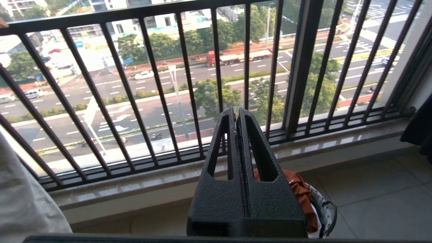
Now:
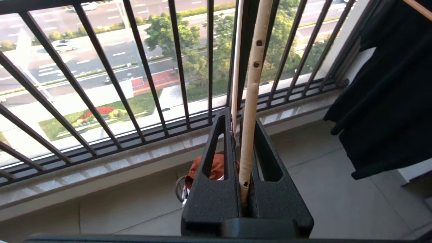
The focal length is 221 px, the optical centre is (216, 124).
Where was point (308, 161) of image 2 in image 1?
[377, 197]
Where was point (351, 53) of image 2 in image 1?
[415, 78]
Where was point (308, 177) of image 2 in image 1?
[380, 214]
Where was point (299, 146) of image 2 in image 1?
[363, 180]
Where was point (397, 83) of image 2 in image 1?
out of view
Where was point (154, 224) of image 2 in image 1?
out of view
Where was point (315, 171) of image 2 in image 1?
[387, 209]
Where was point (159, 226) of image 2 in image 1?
out of view
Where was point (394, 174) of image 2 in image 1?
out of view
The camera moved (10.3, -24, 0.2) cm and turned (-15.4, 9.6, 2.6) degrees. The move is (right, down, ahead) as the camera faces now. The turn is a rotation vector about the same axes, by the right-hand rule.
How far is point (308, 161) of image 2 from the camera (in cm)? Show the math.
Match in image 1: (377, 197)
Lens distortion: small
Without the rotation = (377, 197) rotated by (15.4, -9.6, -2.6) degrees = (322, 126)
Shift in y = 126 - 161 = -35 px
Pixels from centre = 126 - 124 = 2 px
Depth = (focal length · move down - pixels from centre · move ahead) / shift = (221 · (-24) - 2 · 0.2) / (-35) = (-5304 - 0.4) / (-35) = -5304.4 / (-35) = 151.6 cm
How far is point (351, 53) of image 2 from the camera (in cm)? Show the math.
Match in image 1: (415, 78)
Lens distortion: small
Without the rotation = (415, 78) rotated by (15.4, -9.6, -2.6) degrees = (368, 13)
Shift in y = 13 - 53 = -40 px
Pixels from centre = 13 - 124 = -111 px
Depth = (focal length · move down - pixels from centre · move ahead) / shift = (221 · (-24) - (-111) · 0.2) / (-40) = (-5304 - (-22.2)) / (-40) = -5281.8 / (-40) = 132.0 cm
